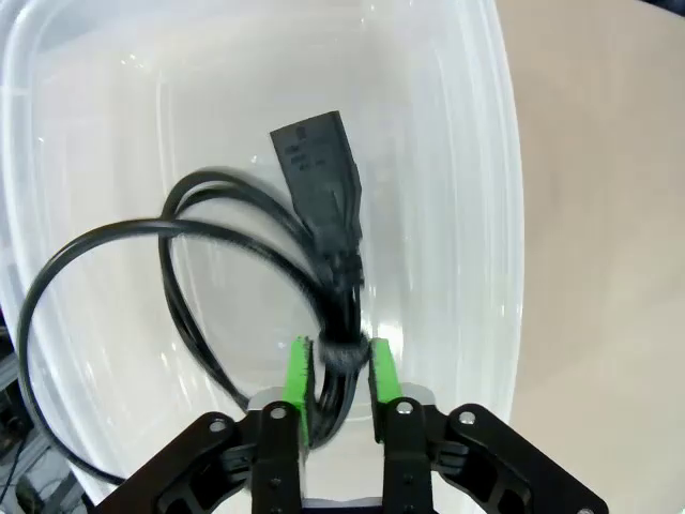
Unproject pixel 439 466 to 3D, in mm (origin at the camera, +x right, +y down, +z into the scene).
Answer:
(28, 58, 98)

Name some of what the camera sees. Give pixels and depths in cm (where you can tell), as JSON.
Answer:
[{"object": "coiled black cable", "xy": [320, 171]}, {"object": "bin", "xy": [482, 214], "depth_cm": 22.5}]

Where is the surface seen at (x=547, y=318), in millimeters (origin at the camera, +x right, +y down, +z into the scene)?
(141, 38, 240)

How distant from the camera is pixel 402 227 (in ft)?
0.731

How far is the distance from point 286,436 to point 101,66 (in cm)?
22.3

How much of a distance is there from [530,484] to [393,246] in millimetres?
165

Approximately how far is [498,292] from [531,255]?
33 mm

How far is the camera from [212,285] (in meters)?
0.239

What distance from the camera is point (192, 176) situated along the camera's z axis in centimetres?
21.9

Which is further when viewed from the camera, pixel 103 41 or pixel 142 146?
pixel 142 146

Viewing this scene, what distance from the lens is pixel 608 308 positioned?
0.236 m

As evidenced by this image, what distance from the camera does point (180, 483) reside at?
78 millimetres

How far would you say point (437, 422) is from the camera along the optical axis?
0.103 metres

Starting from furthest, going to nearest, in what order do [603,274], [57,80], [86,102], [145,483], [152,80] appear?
[603,274] → [152,80] → [86,102] → [57,80] → [145,483]

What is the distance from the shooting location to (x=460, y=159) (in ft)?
0.711

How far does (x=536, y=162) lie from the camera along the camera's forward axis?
0.702 ft

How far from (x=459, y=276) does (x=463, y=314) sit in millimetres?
26

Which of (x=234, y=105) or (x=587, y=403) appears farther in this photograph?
(x=587, y=403)
